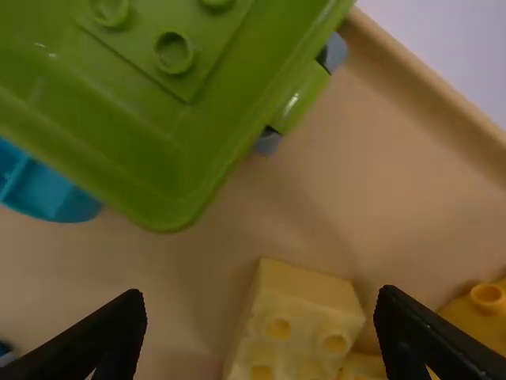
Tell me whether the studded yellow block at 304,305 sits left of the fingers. no
